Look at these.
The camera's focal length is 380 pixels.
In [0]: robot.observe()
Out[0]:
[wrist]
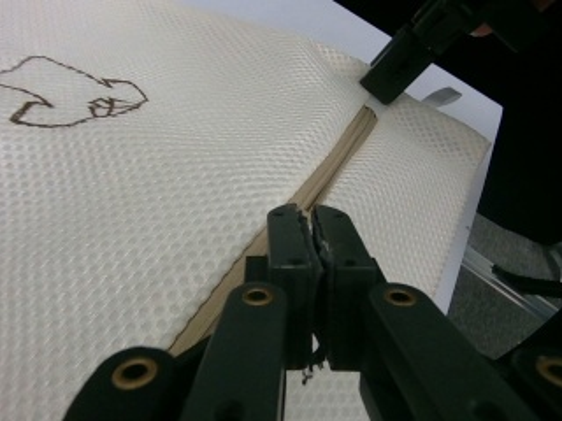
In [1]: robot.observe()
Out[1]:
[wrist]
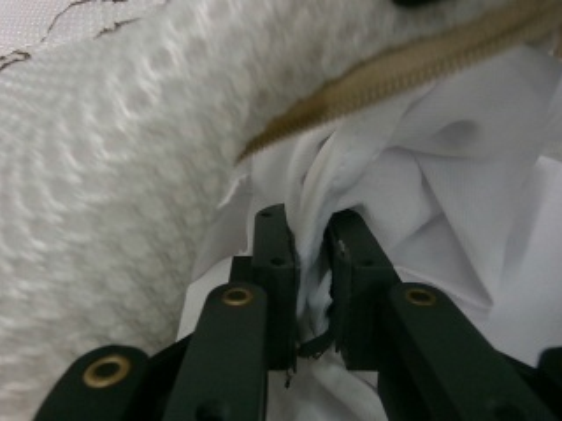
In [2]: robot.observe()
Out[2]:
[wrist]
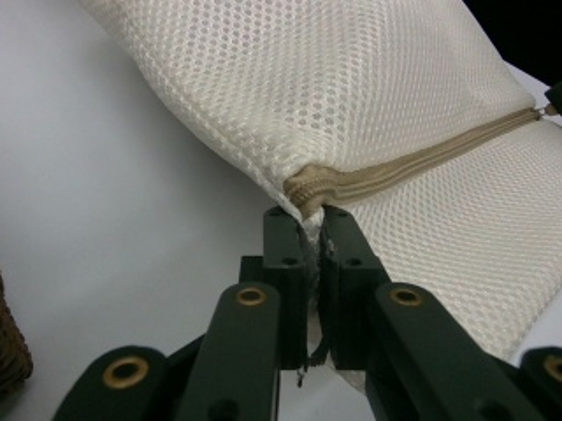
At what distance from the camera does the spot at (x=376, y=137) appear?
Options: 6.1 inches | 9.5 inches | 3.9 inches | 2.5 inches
6.1 inches
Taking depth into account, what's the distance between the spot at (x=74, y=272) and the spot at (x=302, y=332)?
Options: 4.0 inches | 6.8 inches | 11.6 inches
4.0 inches
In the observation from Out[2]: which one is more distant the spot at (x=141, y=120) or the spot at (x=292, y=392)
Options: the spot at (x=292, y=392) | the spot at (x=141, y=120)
the spot at (x=141, y=120)
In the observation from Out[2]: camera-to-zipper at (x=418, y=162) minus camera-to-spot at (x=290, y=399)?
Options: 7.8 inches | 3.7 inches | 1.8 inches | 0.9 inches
1.8 inches
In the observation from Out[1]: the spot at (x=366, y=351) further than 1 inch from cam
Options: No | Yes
Yes
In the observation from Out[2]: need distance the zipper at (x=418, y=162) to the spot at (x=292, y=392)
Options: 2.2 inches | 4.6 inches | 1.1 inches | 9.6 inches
4.6 inches
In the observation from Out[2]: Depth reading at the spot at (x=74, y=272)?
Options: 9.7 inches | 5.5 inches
5.5 inches
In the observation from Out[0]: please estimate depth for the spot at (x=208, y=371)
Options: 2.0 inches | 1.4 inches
2.0 inches
